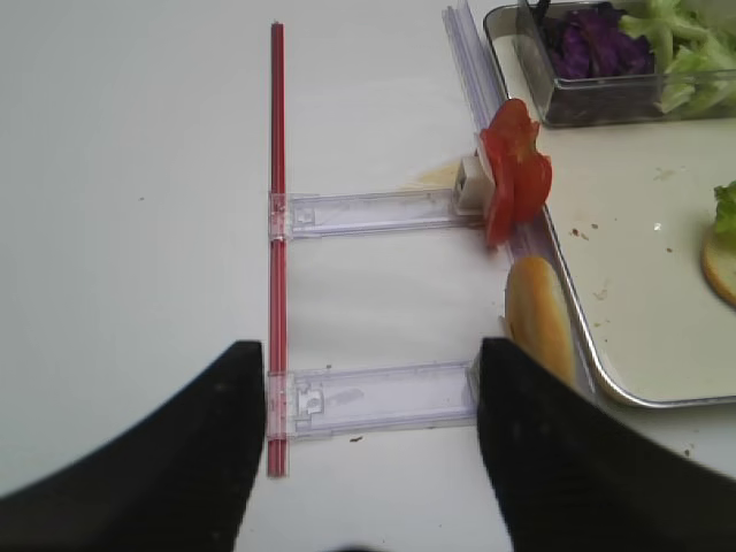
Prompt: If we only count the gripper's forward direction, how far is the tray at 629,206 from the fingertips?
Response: 10.9 inches

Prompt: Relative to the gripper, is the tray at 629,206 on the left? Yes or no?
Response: No

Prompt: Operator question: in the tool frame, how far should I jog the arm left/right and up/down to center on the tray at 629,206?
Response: Right by 7.2 inches and down by 1.8 inches

